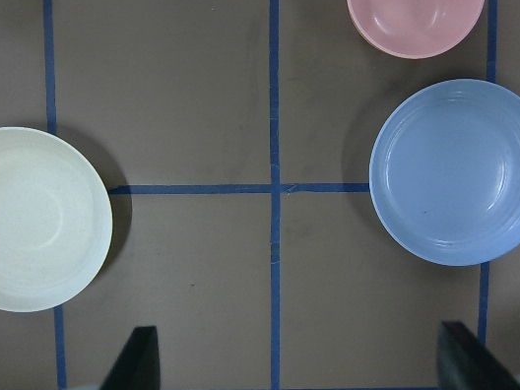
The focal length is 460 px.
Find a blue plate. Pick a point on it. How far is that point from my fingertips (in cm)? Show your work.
Where the fingertips would meet: at (294, 334), depth ≈ 16.0 cm
Blue plate: at (463, 157), depth ≈ 50.8 cm
Forward = object depth - fingertip depth = 50.8 - 16.0 = 34.8 cm
Right of the fingertips ≈ 21.3 cm
Down from the fingertips ≈ -7.1 cm
Straight-line distance = √(forward² + right² + down²) = √(34.8² + 21.3² + (-7.1)²) = 41.4 cm
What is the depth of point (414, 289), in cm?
52.3
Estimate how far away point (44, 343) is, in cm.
52.5
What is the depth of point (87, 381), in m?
0.530
